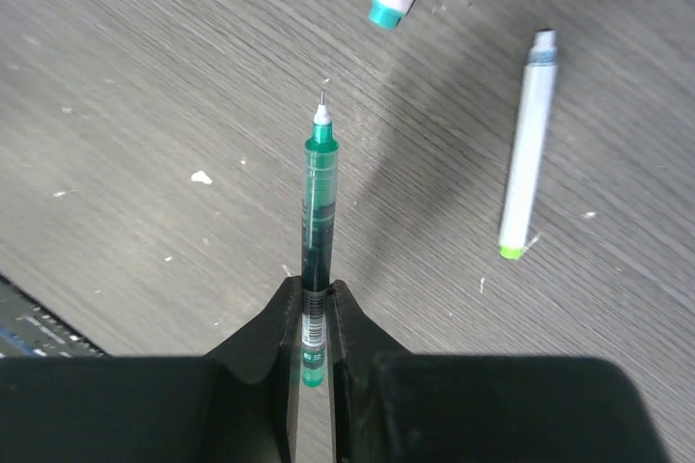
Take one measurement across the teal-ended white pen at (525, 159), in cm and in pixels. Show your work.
Actual size: about 8.1 cm
Edge pixels: (509, 259), (547, 30)
Apparent size = sqrt((547 - 509)^2 + (259 - 30)^2) = 232 px
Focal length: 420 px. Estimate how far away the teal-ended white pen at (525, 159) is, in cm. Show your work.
Depth = focal length * actual size / apparent size = 420 * 8.1 / 232 = 14.7 cm
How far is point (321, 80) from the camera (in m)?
0.166
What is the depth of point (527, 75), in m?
0.138
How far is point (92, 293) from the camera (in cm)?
28.6
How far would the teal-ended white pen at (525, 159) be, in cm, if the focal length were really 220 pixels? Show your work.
Depth = focal length * actual size / apparent size = 220 * 8.1 / 232 = 7.7 cm
